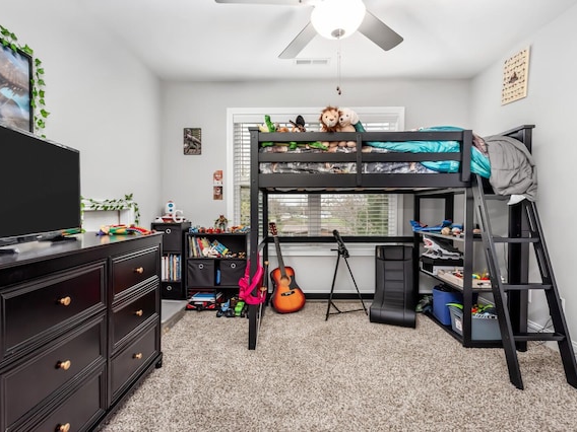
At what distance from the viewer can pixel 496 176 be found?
216 centimetres

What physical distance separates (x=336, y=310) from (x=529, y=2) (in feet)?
9.47

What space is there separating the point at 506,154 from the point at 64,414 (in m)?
2.92

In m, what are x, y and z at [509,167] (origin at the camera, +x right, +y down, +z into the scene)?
(1.58, -0.34, 2.17)

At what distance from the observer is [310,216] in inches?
138

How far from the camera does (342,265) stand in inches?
137

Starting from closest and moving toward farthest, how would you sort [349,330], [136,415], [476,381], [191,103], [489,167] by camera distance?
1. [136,415]
2. [476,381]
3. [489,167]
4. [349,330]
5. [191,103]

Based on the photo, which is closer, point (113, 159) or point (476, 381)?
point (476, 381)

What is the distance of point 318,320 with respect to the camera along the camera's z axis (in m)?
2.81

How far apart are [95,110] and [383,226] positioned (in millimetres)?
2981

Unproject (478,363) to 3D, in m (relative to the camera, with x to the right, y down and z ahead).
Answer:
(1.27, 0.99, 2.03)

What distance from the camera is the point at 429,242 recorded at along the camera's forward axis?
2.90m

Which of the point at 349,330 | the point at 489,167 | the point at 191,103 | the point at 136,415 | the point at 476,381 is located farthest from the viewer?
the point at 191,103

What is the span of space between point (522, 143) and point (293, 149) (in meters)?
1.72

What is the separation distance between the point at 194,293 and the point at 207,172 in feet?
4.39

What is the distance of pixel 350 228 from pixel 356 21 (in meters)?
2.20

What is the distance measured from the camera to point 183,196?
349cm

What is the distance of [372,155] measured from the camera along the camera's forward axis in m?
2.20

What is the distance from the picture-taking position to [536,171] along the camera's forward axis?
7.50 feet

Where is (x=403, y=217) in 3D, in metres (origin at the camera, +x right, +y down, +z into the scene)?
(1.31, 0.02, 3.46)

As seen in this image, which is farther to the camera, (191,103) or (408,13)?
(191,103)

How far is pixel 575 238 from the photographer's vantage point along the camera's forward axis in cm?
208

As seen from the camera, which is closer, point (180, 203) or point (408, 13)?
point (408, 13)
